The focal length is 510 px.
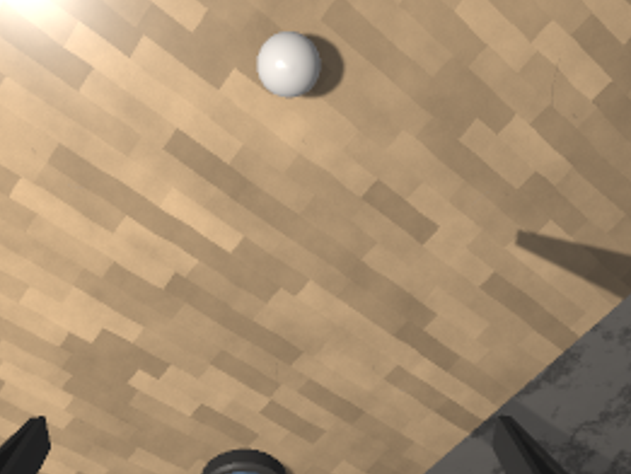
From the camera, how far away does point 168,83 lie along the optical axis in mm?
358

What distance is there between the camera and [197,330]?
44.5 cm

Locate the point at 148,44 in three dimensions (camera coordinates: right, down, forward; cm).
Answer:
(-11.8, -13.5, 34.6)

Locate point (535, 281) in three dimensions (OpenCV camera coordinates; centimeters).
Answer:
(19.1, 3.8, 45.3)

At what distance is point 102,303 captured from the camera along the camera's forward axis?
427 millimetres

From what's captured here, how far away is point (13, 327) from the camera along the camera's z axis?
429mm

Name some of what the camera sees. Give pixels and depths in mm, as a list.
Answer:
- ball [288,64]: 319 mm

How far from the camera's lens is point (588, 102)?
390 mm

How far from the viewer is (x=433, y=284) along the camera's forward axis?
445 mm

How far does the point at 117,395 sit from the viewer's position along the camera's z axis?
0.468 metres

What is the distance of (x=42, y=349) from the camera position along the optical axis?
0.441 metres
